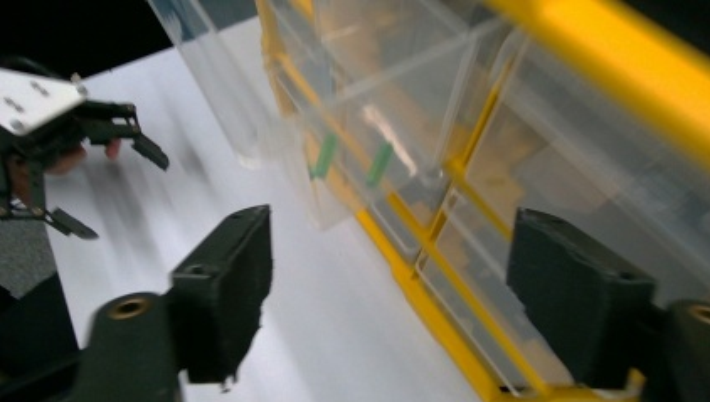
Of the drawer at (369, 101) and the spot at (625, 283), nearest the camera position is the spot at (625, 283).
